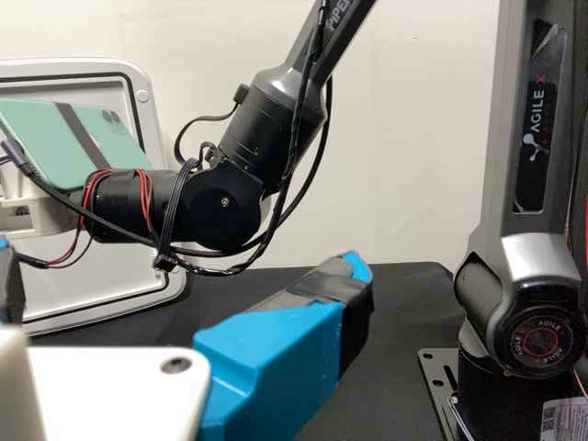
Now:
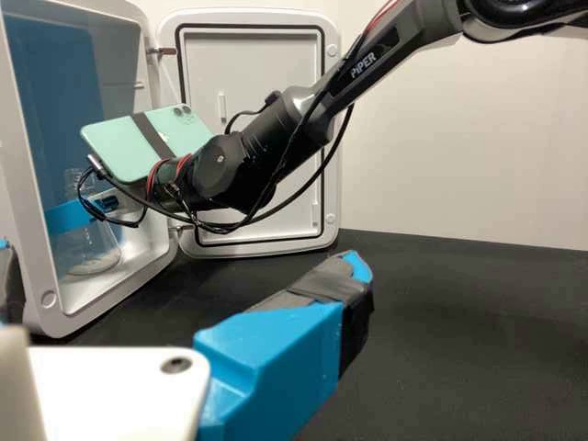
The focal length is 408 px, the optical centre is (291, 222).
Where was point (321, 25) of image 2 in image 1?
[125, 71]
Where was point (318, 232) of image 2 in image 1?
[163, 284]
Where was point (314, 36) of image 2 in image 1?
[119, 83]
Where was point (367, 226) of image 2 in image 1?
[226, 265]
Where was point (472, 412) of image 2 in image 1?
out of view
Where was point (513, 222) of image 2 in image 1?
[358, 243]
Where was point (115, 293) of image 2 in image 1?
out of view
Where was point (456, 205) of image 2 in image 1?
[306, 233]
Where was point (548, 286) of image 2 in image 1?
[381, 306]
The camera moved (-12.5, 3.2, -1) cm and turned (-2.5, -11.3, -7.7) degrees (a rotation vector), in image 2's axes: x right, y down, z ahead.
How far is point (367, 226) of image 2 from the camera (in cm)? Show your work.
In image 1: (226, 265)
Lens distortion: small
Without the rotation = (226, 265) rotated by (2.5, 11.3, 7.7) degrees = (303, 243)
Disparity in x = 303 - 367 = -64 px
Pixels from centre = 303 - 291 = 12 px
Depth = (focal length * move right - pixels from centre * move ahead) / disparity = (408 * (-12.5) - 12 * (-1)) / (-64) = (-5100 - (-12)) / (-64) = -5088 / (-64) = 79.5 cm
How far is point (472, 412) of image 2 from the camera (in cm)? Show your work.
In image 1: out of view, so can't triangulate
Depth ≈ 35.1 cm
